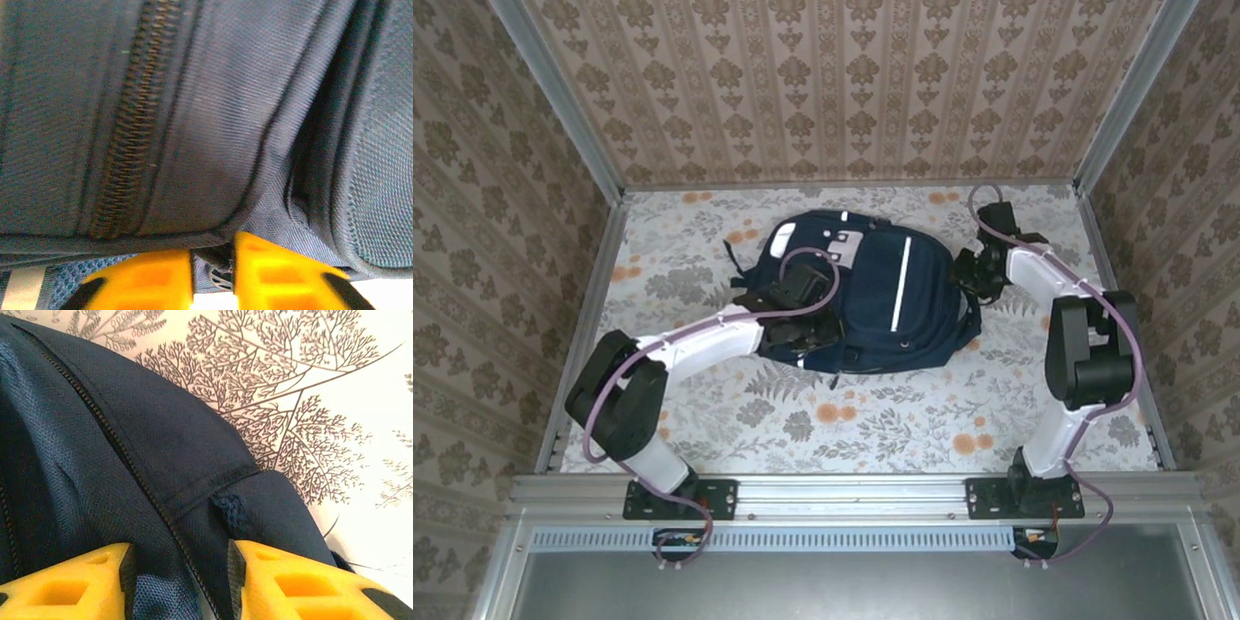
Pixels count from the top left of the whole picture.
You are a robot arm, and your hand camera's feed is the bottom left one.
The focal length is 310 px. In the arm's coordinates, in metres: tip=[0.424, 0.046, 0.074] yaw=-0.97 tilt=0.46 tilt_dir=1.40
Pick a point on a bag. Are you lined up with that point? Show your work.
Bag: pixel (40, 446)
Spot straight below the gripper: (185, 551)
Error right in the image ≈ -0.041 m
Error up in the image ≈ 0.033 m
Image right, in the arm's axes = (cos(yaw), sin(yaw)) = (cos(-0.97), sin(-0.97)) = (0.565, -0.825)
Image up, in the arm's axes = (-sin(yaw), cos(yaw)) = (0.825, 0.565)
Move = error right × image right + error up × image up = -0.041 × (0.565, -0.825) + 0.033 × (0.825, 0.565) = (0.004, 0.052) m
New position = tip + move = (0.424, 0.046) + (0.004, 0.052) = (0.428, 0.098) m
Distance to move = √(0.004² + 0.052²) = 0.052 m
Lined up (within 0.02 m)? 0.052 ≥ 0.02, so no
